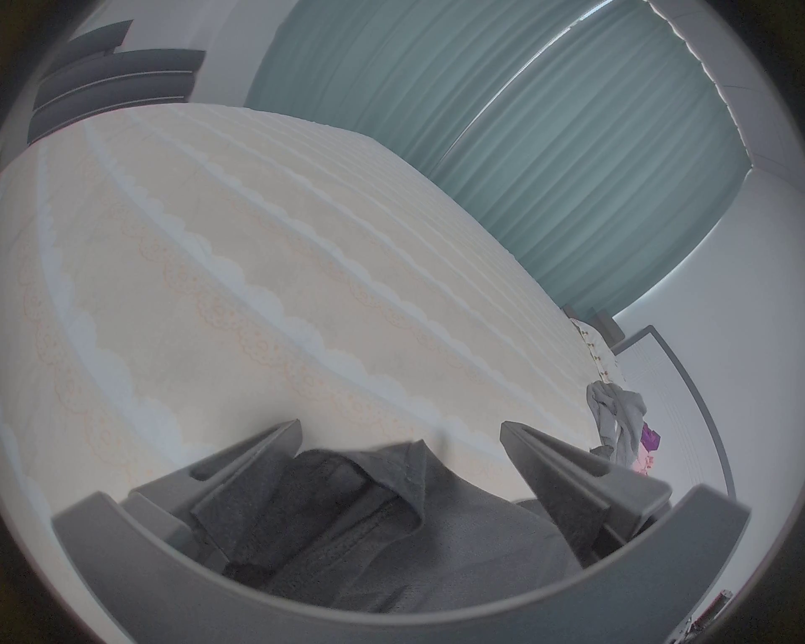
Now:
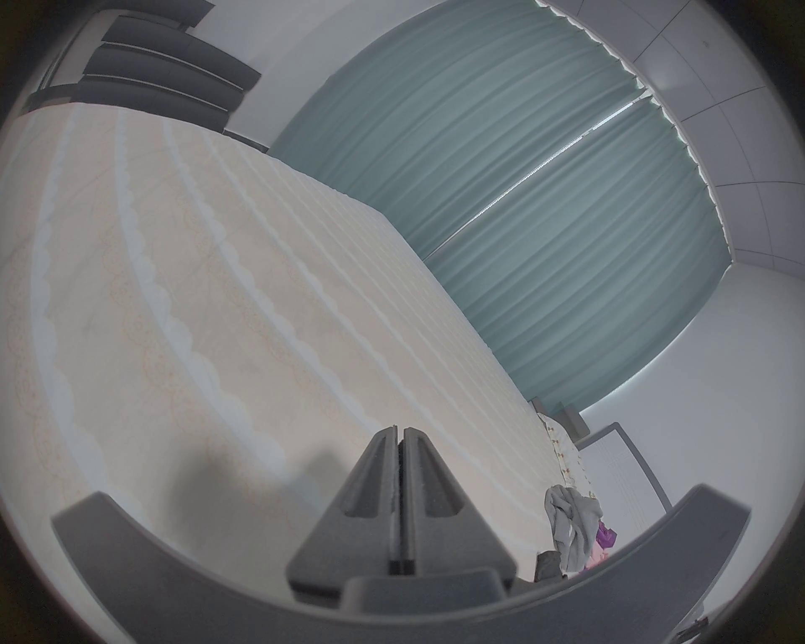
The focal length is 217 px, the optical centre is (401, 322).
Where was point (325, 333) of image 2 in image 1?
[320, 215]
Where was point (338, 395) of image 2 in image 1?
[340, 260]
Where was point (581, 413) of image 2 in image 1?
[615, 317]
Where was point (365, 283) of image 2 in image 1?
[360, 183]
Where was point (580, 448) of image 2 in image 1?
[616, 353]
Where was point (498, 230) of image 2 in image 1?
[500, 129]
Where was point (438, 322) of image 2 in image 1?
[450, 221]
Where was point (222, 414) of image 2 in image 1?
[215, 273]
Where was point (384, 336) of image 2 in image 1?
[387, 221]
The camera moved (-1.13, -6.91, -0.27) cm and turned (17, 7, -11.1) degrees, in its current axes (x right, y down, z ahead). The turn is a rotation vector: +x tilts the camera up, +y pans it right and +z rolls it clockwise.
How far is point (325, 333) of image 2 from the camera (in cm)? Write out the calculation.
Same point in image 1: (320, 215)
Lens distortion: too large to triangulate
Estimated depth ≈ 19.9 cm
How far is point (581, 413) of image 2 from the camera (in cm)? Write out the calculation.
Same point in image 1: (615, 317)
Lens distortion: too large to triangulate
Estimated depth ≈ 134.7 cm
